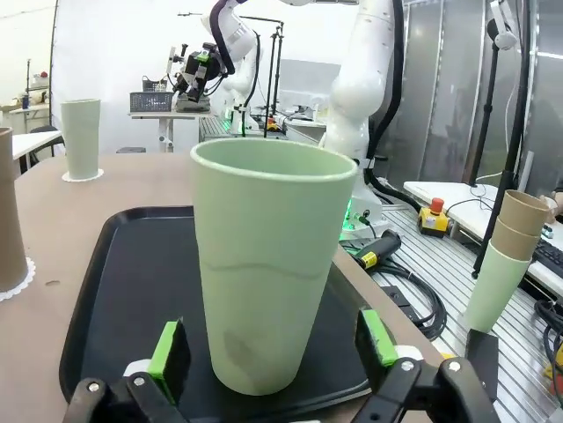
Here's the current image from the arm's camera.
**The spot at (x=454, y=173) is how far from the mint cup at (x=268, y=263)? A rough figure will do.**
284 cm

**Is the mint cup at (x=268, y=263) less than 7 cm away from where the picture was taken? (Y/N)**
N

**Which would the camera see as farther away: the spot at (x=433, y=288) or the spot at (x=224, y=332)?**
the spot at (x=433, y=288)

**How far from the camera would you say the spot at (x=454, y=173) is? A rough figure will do.**
248 cm

